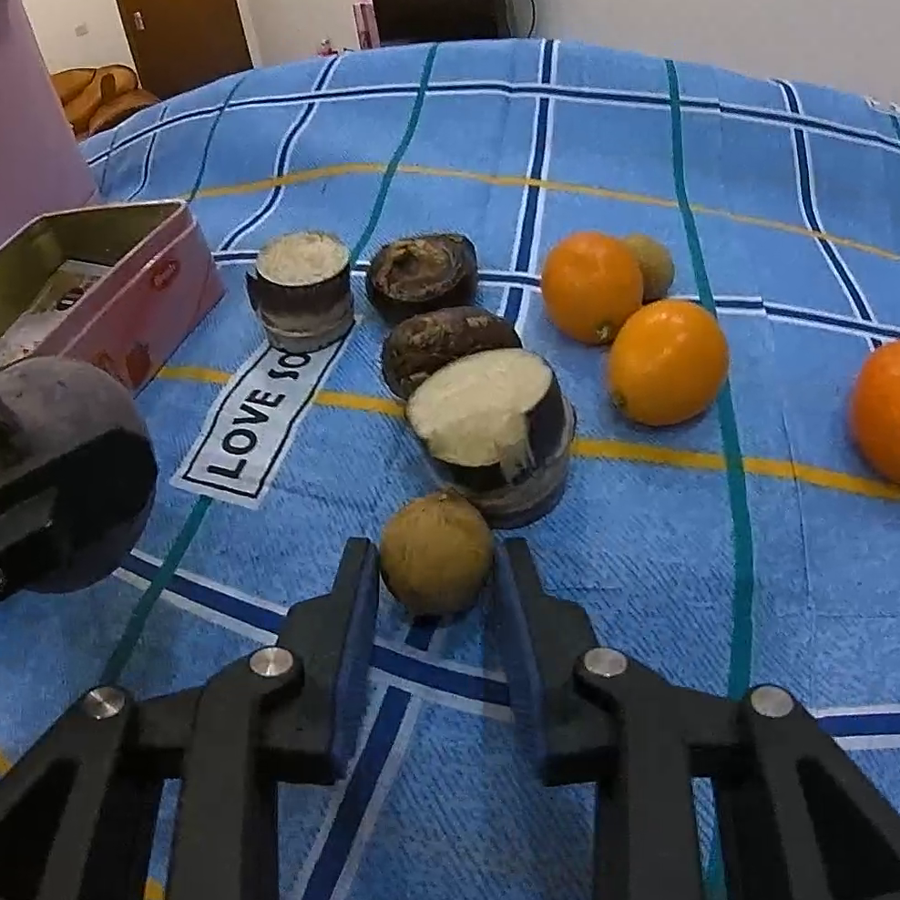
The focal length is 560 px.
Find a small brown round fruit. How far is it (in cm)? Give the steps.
Pixel: (436, 554)
Endpoints: (403, 505), (470, 605)
Span in pixels = sqrt((470 - 403)^2 + (605 - 505)^2) = 120 px
Actual span: about 2.7 cm
Depth = focal length * actual span / span in pixels = 560 * 2.7 / 120 = 12.6 cm
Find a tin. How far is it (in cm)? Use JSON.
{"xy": [107, 303], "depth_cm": 18.2}
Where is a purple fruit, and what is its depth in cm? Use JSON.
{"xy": [66, 403], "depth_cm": 9.2}
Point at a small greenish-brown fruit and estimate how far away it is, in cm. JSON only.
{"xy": [653, 264], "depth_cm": 19.6}
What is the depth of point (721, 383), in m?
0.153
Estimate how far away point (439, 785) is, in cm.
9.9
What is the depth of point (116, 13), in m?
2.767
